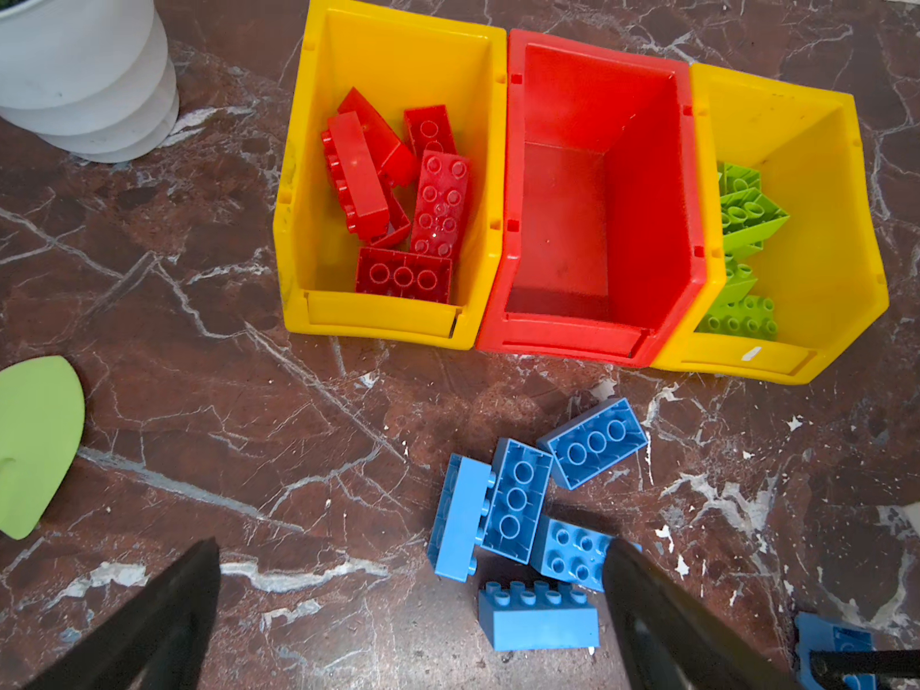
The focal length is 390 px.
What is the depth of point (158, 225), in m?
0.272
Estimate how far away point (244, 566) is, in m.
0.240
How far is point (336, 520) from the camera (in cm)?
25.1
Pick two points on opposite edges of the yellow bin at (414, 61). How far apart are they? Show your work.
Real size ≈ 12.1 cm
Opposite edges: (283, 162), (503, 184)
Apparent size = √((503 - 283)² + (184 - 162)²) = 221 px
